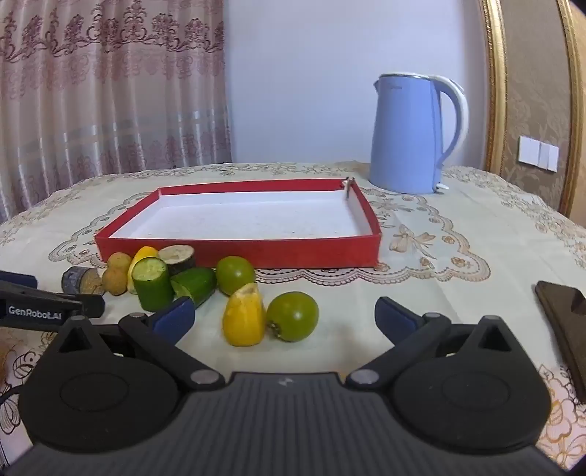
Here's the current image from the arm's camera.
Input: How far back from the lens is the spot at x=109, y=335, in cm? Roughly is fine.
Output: 7 cm
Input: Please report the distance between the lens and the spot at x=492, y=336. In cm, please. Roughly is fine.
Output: 7 cm
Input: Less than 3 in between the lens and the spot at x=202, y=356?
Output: no
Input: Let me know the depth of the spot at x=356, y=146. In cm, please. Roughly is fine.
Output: 116 cm
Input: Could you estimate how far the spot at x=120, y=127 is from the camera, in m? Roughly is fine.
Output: 0.93 m
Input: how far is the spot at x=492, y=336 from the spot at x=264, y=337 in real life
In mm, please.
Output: 147 mm
